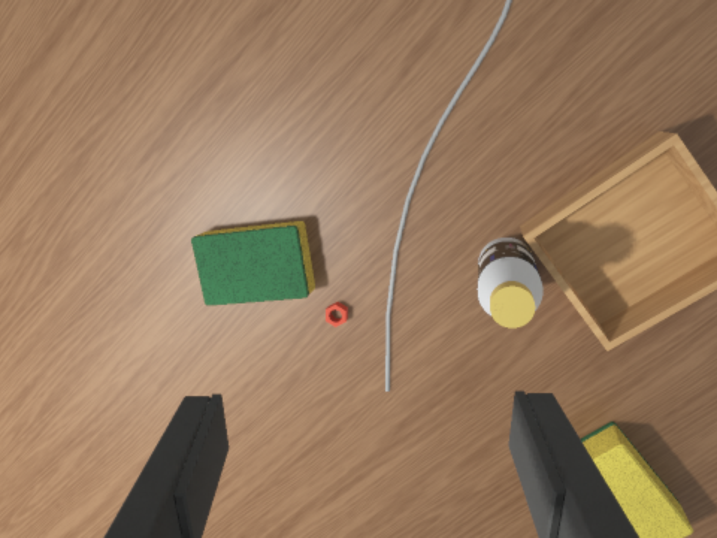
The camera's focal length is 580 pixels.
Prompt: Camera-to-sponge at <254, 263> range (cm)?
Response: 52.2 cm

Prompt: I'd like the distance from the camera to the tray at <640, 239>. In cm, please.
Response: 47.3 cm

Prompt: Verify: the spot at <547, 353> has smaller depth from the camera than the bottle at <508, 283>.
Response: no

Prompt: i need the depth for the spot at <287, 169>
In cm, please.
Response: 52.1 cm

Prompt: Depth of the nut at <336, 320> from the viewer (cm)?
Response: 54.5 cm

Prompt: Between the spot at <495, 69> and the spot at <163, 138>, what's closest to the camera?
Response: the spot at <495, 69>

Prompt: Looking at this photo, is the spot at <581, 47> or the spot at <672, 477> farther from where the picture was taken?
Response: the spot at <672, 477>

